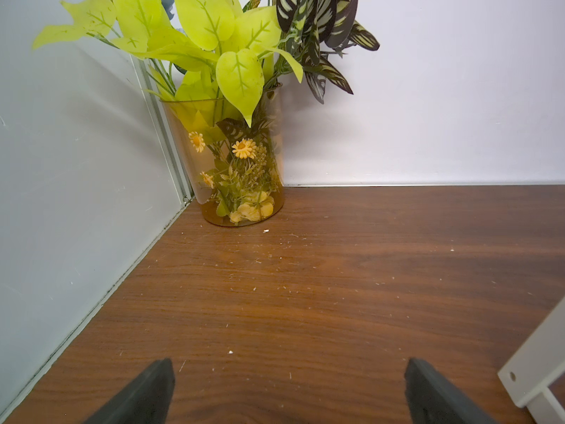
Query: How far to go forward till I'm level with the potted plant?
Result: 9.1 in
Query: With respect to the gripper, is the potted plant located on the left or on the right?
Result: left
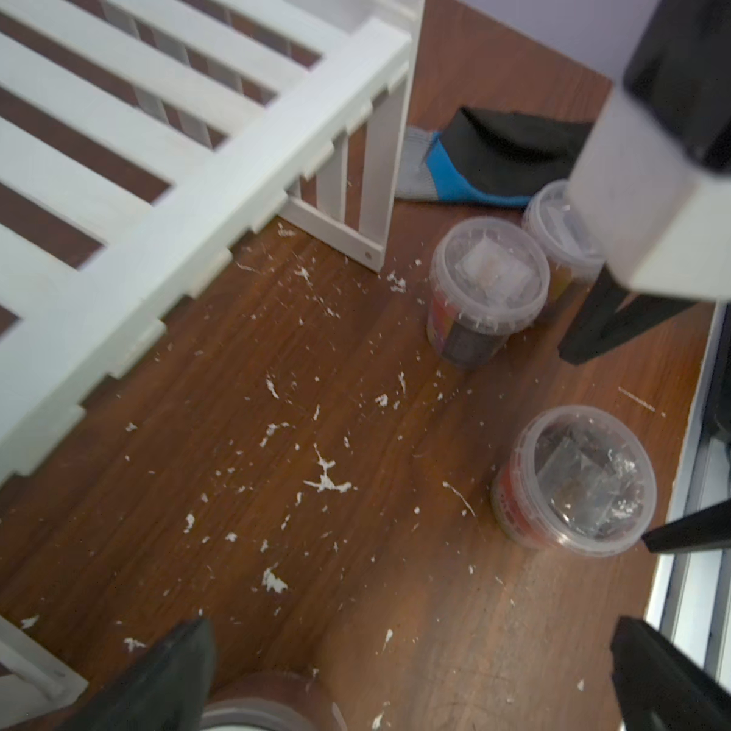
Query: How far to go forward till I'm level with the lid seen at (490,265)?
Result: 7.6 in
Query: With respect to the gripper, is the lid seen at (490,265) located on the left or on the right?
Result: right
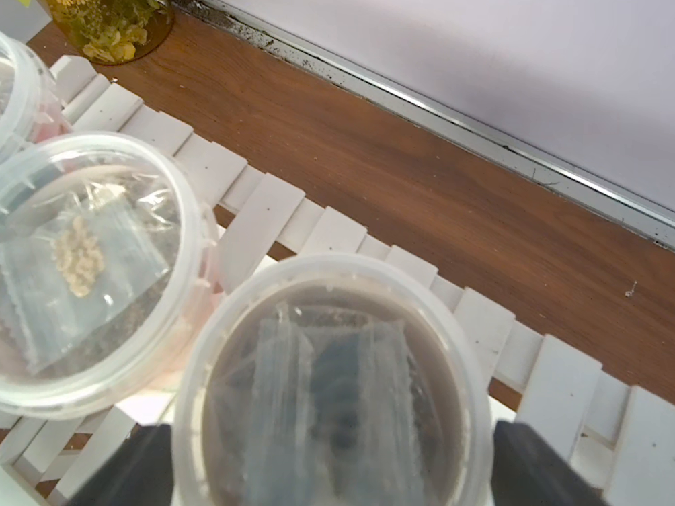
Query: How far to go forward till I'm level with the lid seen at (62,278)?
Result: 1.3 in
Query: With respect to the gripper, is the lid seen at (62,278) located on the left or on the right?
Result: left
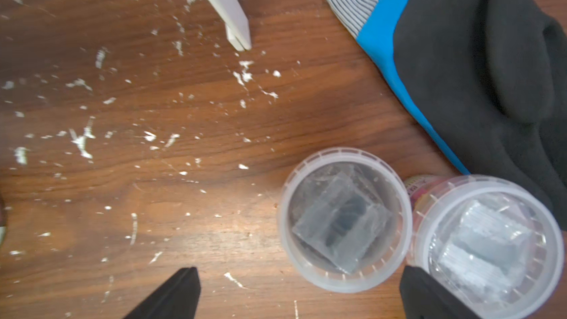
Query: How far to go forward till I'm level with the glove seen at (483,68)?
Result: 4.1 in
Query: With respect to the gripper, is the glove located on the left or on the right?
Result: right
